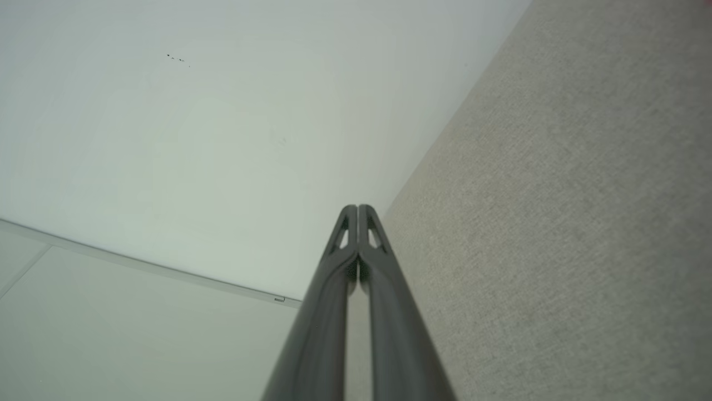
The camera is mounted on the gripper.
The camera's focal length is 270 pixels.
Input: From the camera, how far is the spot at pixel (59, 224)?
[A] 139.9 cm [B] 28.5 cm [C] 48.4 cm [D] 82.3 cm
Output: D
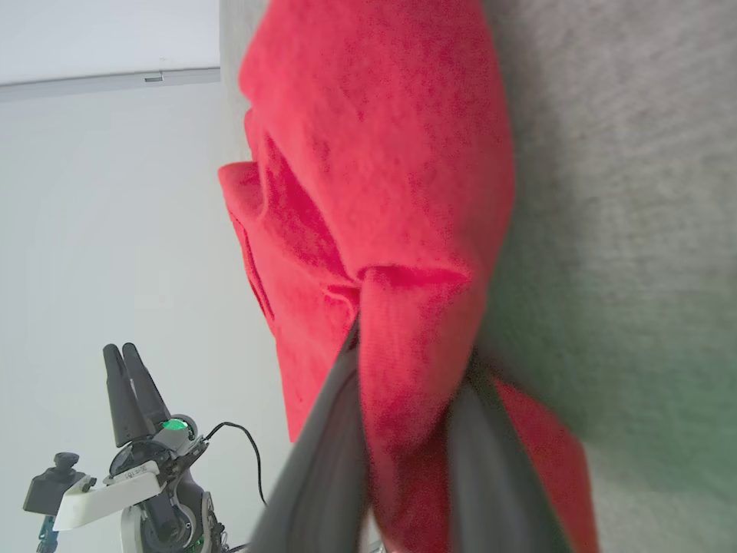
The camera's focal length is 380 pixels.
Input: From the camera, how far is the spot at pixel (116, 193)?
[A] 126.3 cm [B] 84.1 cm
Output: B
